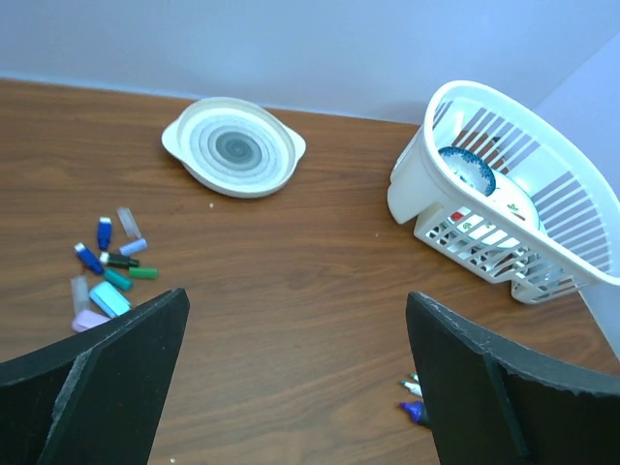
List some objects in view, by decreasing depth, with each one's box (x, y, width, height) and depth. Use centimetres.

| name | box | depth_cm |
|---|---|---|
| white plate | [448, 170, 93, 79] | 73.4 |
| white plastic basket | [388, 81, 232, 222] | 70.2 |
| blue patterned bowl | [439, 146, 57, 51] | 70.1 |
| white plastic lid | [162, 98, 143, 100] | 58.3 |
| clear plastic tube | [117, 207, 24, 31] | 46.7 |
| light blue eraser | [119, 237, 28, 19] | 44.4 |
| blue marker | [97, 217, 15, 34] | 44.2 |
| green marker cap | [129, 267, 29, 12] | 43.5 |
| teal marker cap | [103, 268, 30, 23] | 42.2 |
| blue marker | [75, 243, 29, 32] | 41.8 |
| clear plastic tube | [71, 275, 20, 41] | 40.4 |
| light blue eraser | [89, 282, 42, 36] | 40.1 |

